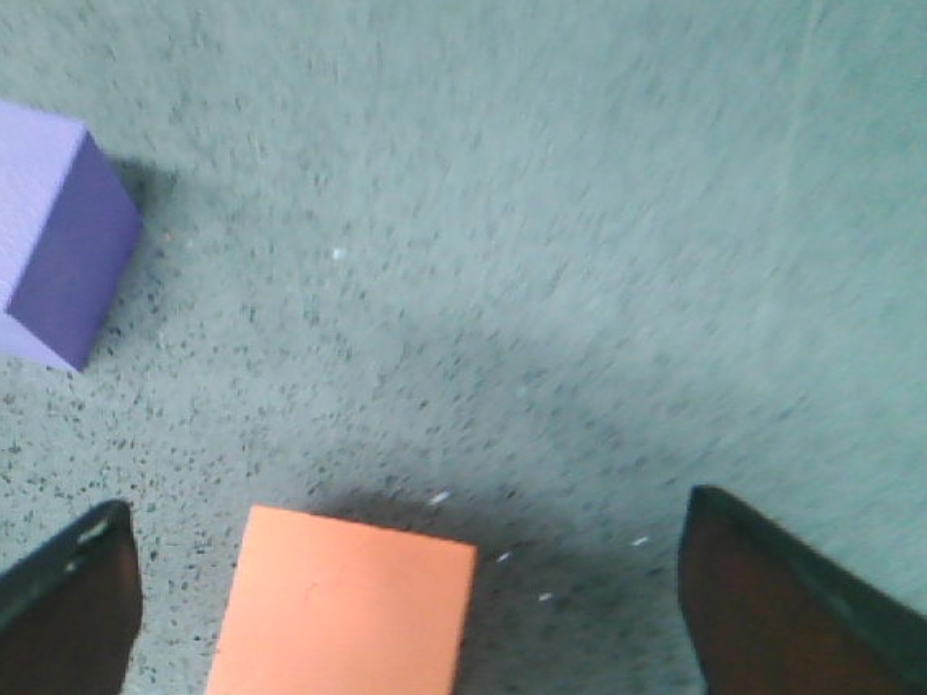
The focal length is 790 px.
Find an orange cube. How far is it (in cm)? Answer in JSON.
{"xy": [346, 612], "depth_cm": 19.7}
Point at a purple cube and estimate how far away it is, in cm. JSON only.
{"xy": [18, 219], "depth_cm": 22.4}
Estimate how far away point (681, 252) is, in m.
0.301
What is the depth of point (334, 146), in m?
0.308
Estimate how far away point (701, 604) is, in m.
0.109
